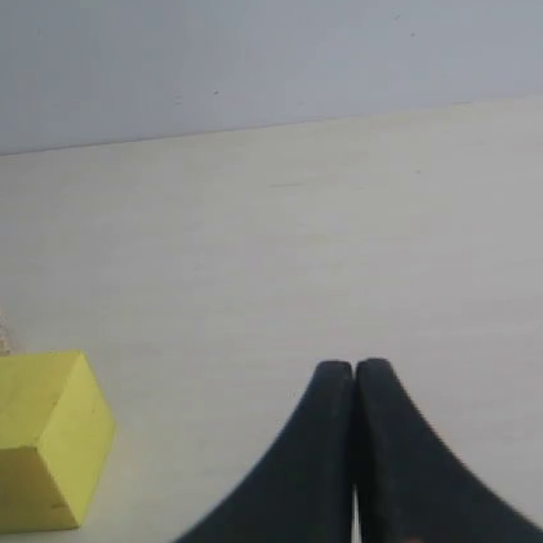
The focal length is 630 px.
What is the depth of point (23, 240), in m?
0.528
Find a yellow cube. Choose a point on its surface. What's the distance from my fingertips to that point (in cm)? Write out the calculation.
Where the fingertips would meet: pixel (354, 407), depth ≈ 12.0 cm
Yellow cube: pixel (22, 422), depth ≈ 27.8 cm
Ahead = object depth - fingertip depth = 27.8 - 12.0 = 15.8 cm
Right of the fingertips ≈ -14.2 cm
Down from the fingertips ≈ 5.0 cm
Total distance = √(ahead² + right² + down²) = √(15.8² + (-14.2)² + 5.0²) = 21.8 cm
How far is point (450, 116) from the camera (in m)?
0.657
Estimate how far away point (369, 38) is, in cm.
63.8
